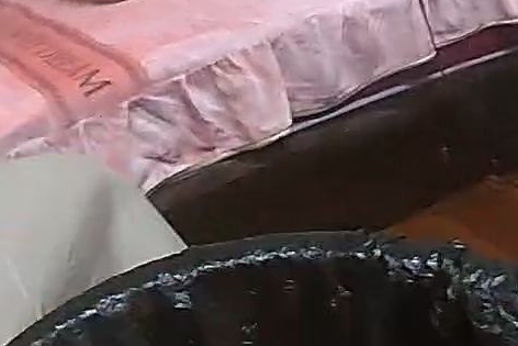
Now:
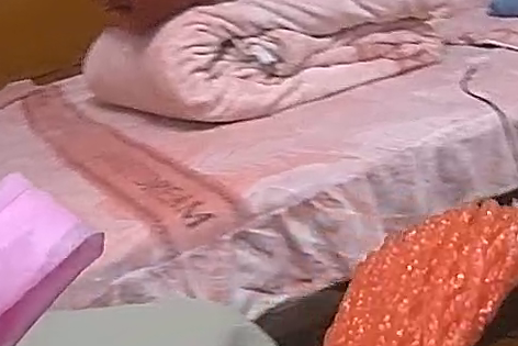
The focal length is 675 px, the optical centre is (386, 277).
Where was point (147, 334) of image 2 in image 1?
[15, 188]
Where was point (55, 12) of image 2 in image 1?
out of view
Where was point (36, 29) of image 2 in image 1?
out of view
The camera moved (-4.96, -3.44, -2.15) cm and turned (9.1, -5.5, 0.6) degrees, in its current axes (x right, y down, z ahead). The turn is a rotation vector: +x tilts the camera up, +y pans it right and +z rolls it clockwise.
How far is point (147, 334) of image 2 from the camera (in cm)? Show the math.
In image 1: (15, 188)
Lens distortion: too large to triangulate
Estimated depth ≈ 50.3 cm
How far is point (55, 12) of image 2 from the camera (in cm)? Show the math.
In image 1: out of view, so can't triangulate
Estimated depth ≈ 283.8 cm
